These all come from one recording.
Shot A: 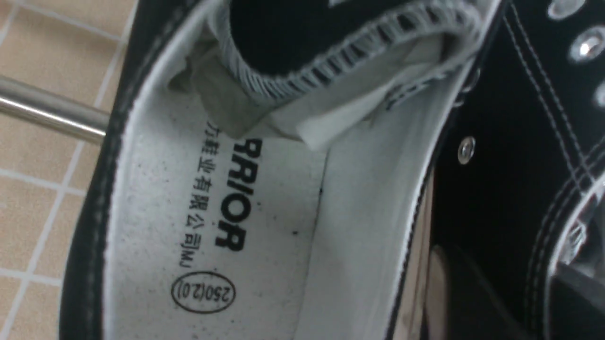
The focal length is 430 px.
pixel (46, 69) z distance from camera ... 8.0 in
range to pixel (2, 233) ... 7.1 in
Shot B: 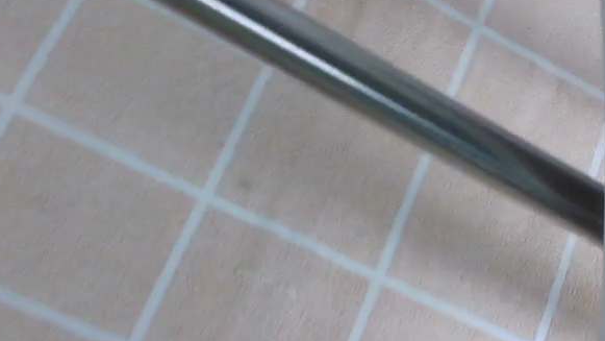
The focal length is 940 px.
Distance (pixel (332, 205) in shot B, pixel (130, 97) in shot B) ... 2.2 in
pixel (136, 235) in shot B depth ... 9.2 in
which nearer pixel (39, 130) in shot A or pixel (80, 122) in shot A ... pixel (80, 122) in shot A
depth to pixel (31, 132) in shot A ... 7.7 in
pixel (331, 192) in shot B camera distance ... 9.8 in
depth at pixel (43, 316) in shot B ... 8.8 in
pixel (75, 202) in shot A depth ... 7.6 in
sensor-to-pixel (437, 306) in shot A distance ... 3.4 in
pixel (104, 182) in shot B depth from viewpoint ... 9.4 in
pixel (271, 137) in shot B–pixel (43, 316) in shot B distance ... 2.8 in
